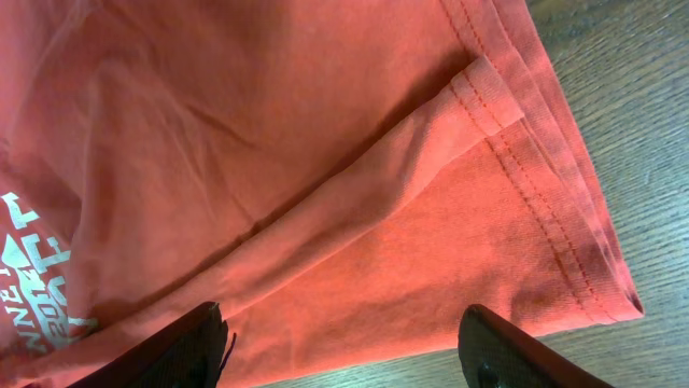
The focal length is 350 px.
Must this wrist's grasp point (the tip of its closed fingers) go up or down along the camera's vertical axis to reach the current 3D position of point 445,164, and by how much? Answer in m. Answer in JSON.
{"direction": "up", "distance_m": 0.047}

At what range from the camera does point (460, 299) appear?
163mm

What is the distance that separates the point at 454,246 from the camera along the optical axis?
157 mm

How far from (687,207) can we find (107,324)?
368mm

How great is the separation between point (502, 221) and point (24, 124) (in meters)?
0.329

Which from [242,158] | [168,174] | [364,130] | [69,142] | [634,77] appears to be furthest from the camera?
[69,142]

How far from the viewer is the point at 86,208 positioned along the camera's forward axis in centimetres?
25.5

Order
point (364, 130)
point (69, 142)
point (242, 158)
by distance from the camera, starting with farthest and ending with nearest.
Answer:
point (69, 142) → point (242, 158) → point (364, 130)

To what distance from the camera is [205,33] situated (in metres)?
0.177

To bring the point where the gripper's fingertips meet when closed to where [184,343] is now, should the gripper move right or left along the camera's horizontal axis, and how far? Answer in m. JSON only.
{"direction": "left", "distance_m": 0.032}

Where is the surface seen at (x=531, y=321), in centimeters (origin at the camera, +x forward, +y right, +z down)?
(15.1, 8.3, 5.6)

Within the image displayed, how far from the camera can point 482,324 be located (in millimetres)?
81

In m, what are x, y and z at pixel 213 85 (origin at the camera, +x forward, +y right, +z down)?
(0.184, -0.067, -0.057)

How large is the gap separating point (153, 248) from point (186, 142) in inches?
3.41

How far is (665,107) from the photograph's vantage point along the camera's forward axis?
4.59 inches

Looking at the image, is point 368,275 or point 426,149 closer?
point 426,149

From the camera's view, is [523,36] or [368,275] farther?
[368,275]

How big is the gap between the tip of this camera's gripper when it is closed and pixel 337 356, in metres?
0.121

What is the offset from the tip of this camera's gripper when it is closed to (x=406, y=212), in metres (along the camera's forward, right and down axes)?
(0.067, 0.030, -0.026)

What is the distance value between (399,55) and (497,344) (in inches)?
4.49

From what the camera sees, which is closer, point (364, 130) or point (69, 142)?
point (364, 130)

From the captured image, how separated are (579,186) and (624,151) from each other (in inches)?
0.73

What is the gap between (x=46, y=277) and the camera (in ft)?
0.998

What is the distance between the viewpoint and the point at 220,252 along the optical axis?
8.49 inches

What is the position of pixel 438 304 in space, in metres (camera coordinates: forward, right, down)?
(0.168, 0.047, 0.054)

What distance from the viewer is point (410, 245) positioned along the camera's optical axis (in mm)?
165

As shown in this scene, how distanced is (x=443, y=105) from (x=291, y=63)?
0.073 metres
